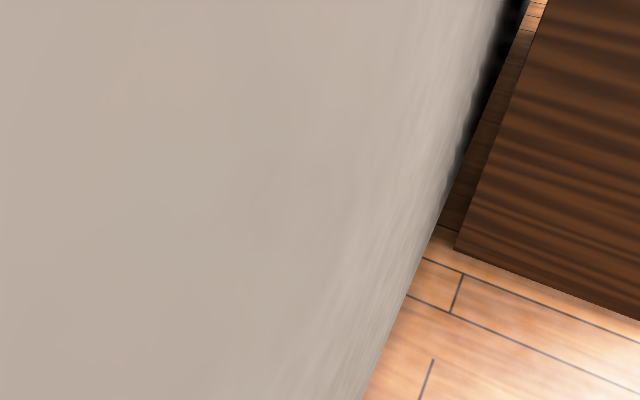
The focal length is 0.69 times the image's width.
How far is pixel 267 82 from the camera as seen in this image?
0.452 feet

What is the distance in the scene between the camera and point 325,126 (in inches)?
7.76

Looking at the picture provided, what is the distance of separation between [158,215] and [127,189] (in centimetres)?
1.5

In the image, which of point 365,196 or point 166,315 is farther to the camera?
point 365,196

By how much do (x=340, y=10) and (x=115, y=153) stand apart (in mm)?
111

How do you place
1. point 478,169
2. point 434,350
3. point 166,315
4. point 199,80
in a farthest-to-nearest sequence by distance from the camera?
1. point 478,169
2. point 434,350
3. point 166,315
4. point 199,80

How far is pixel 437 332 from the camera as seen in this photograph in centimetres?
112.9

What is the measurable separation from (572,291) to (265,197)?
48.59 inches

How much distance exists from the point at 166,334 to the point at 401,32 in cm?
20.6

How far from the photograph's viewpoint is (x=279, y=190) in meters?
0.175

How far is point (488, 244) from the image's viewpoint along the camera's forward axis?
1.187m

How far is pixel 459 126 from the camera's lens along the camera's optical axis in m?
0.869

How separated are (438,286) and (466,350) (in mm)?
179

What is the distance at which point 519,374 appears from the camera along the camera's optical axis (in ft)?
3.479

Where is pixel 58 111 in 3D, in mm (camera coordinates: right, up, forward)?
(-45, 15, 77)

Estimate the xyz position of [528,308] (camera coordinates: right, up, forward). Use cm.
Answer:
(54.3, -28.3, 116.2)

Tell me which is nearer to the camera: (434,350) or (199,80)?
(199,80)

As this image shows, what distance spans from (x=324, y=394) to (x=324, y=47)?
40.6 centimetres

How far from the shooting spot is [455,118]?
73.6 cm

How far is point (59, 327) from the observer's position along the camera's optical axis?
0.094 m

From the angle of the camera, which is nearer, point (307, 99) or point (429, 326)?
point (307, 99)

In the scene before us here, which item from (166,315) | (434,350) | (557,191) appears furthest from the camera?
(434,350)

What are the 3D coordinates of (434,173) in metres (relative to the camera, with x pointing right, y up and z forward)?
(0.189, 0.044, 0.737)
